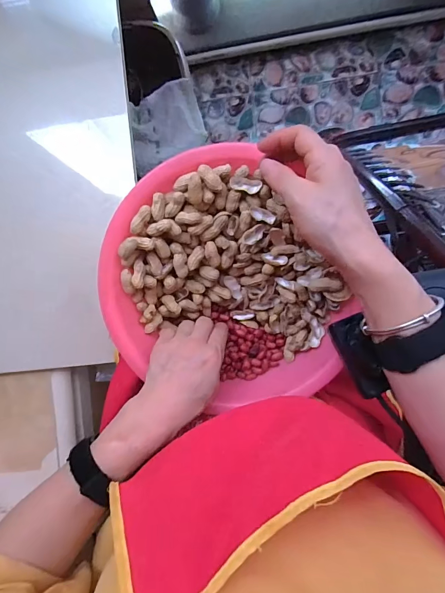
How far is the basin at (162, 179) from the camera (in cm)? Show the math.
Edge pixels: (157, 166), (248, 404)
True size ≈ 27.3 cm
Size in the image = √((248 - 157)² + (404 - 166)²) = 255 px
Focal length ≈ 340 px
Depth = focal length · true size / size in the image = 340 · 27.3 / 255 = 36.4 cm
